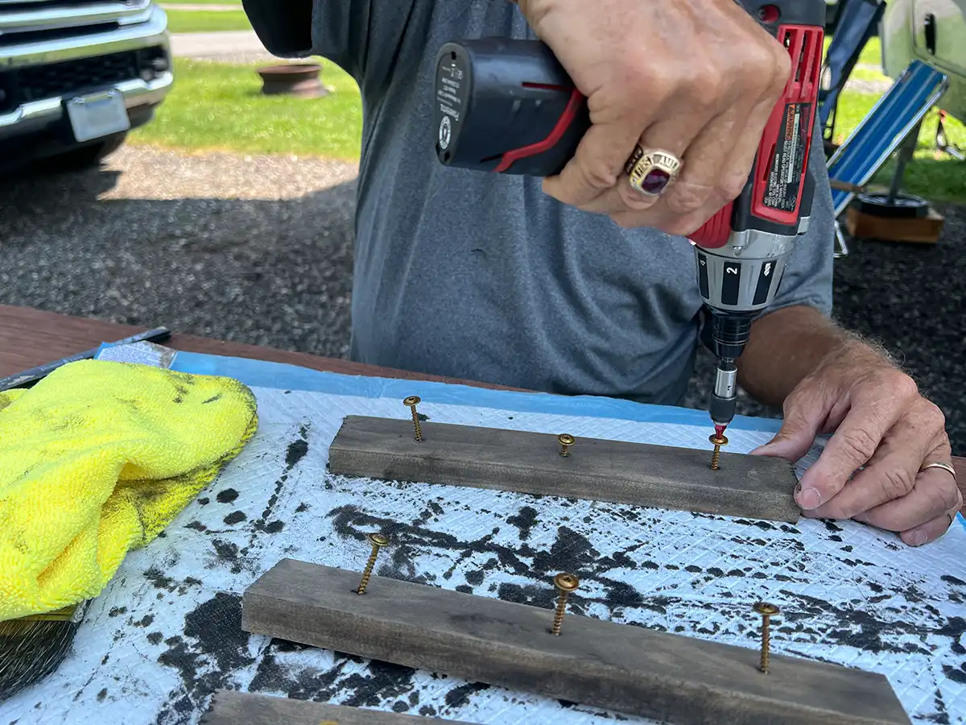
The physical length of the gray stained wood plank at (564,474) comes to roughly 288 mm.
The gold class ring at (651,170) has a width of 24 mm.
The camera sees the gold class ring at (651,170) at a depth of 610 mm.
The gray stained wood plank at (564,474) is roughly 41 mm across.
The gold class ring at (651,170) and the brass screw at (765,617) are 232 mm apart.
Comparing the gray stained wood plank at (564,474) and the brass screw at (765,617), the more distant object is the gray stained wood plank.
